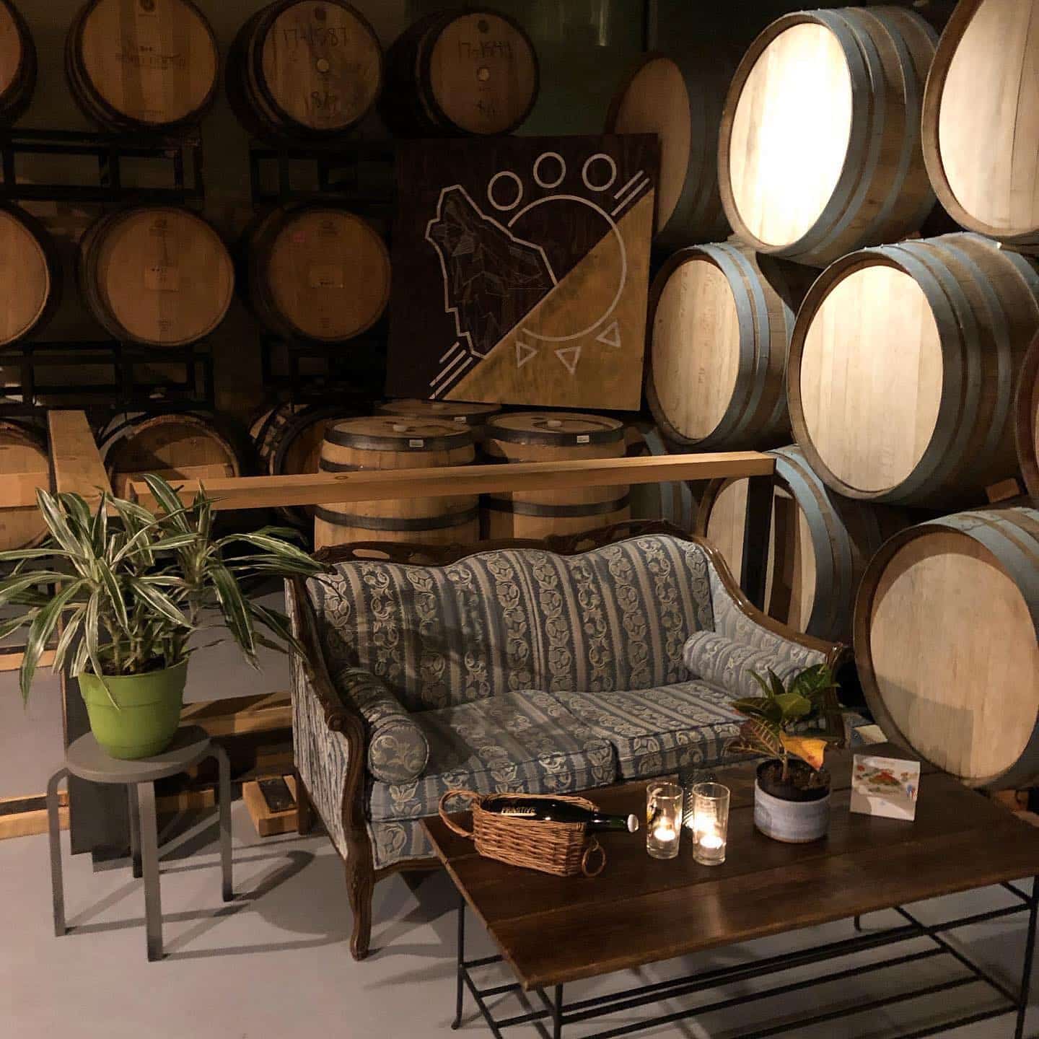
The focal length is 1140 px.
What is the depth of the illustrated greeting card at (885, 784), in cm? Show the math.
Endpoints: (851, 782), (918, 791)
Physical size ~ 13.6 cm
Size in the image = sqrt((918 - 851)**2 + (791 - 782)**2) = 68 px
Depth = focal length * physical size / size in the image = 1140 * 13.6 / 68 = 228.0 cm
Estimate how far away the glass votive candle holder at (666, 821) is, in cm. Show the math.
Endpoints: (665, 782), (662, 860)
Physical size ~ 14.4 cm
Size in the image = sqrt((665 - 662)**2 + (860 - 782)**2) = 78 px
Depth = focal length * physical size / size in the image = 1140 * 14.4 / 78 = 210.5 cm
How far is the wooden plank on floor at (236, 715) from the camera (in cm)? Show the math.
Endpoints: (180, 722), (292, 710)
Physical size ~ 31.0 cm
Size in the image = sqrt((292 - 180)**2 + (722 - 710)**2) = 113 px
Depth = focal length * physical size / size in the image = 1140 * 31.0 / 113 = 312.7 cm
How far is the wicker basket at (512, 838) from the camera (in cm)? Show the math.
Endpoints: (438, 814), (606, 862)
Physical size ~ 31.4 cm
Size in the image = sqrt((606 - 438)**2 + (862 - 814)**2) = 175 px
Depth = focal length * physical size / size in the image = 1140 * 31.4 / 175 = 204.5 cm
